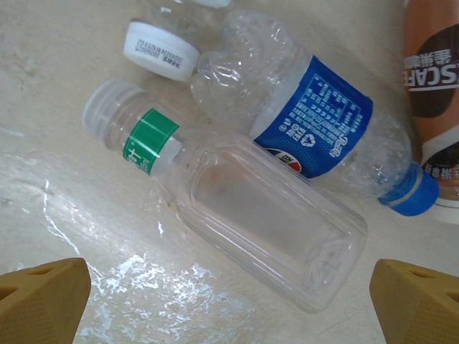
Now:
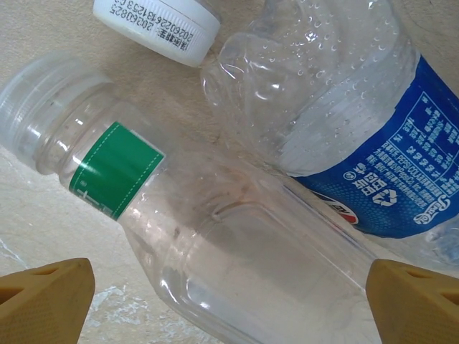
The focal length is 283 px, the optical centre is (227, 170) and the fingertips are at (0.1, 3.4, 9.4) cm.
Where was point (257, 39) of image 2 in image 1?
[216, 53]
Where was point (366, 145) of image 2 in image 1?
[287, 106]
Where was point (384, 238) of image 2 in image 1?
[320, 175]
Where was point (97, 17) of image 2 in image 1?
[126, 55]
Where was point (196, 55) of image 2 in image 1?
[185, 71]
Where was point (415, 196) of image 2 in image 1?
[325, 136]
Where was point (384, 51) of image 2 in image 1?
[285, 53]
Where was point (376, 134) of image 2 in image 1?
[291, 99]
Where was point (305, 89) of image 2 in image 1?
[246, 77]
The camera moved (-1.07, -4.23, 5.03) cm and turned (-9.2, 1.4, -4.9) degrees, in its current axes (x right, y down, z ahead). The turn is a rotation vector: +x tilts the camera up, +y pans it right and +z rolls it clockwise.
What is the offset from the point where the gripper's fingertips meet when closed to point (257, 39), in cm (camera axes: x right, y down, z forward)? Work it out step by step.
Match in image 1: (216, 53)
Lens distortion: small
Corrected for the turn = (216, 53) rotated by (9.2, -1.4, 4.9) degrees = (221, -5)
Shift in y = -5 − 39 = -44 px
Pixels from centre = -5 − 170 = -175 px
Depth = (focal length × move down − pixels from centre × move ahead) / shift = (283 × (-4.23) − (-175) × 5.03) / (-44) = (-1197.09 − (-880.25)) / (-44) = -316.84 / (-44) = 7.2 cm
Right of the camera = (x − centre x) × depth / focal length = (257 − 227) × 7.2 / 283 = 0.8 cm
Down from the camera = (y − centre y) × depth / focal length = (39 − 170) × 7.2 / 283 = -3.3 cm
From the fingertips = (right, down, depth) − fingertips = (0.8, -3.3, 7.2) − (0.1, 3.4, 9.4) = (0.7, -6.7, -2.2) cm
Between the fingers? no
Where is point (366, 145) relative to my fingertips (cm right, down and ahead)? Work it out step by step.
Match in image 1: (287, 106)
Lens distortion: small
Corrected for the turn = (287, 106) rotated by (9.2, -1.4, 4.9) degrees = (290, 62)
Shift in y = 62 − 145 = -83 px
Pixels from centre = 62 − 170 = -108 px
Depth = (focal length × move down − pixels from centre × move ahead) / shift = (283 × (-4.23) − (-108) × 5.03) / (-83) = (-1197.09 − (-543.24)) / (-83) = -653.85 / (-83) = 7.9 cm
Right of the camera = (x − centre x) × depth / focal length = (366 − 227) × 7.9 / 283 = 3.9 cm
Down from the camera = (y − centre y) × depth / focal length = (145 − 170) × 7.9 / 283 = -0.7 cm
From the fingertips = (right, down, depth) − fingertips = (3.9, -0.7, 7.9) − (0.1, 3.4, 9.4) = (3.8, -4.1, -1.5) cm
Between the fingers? no
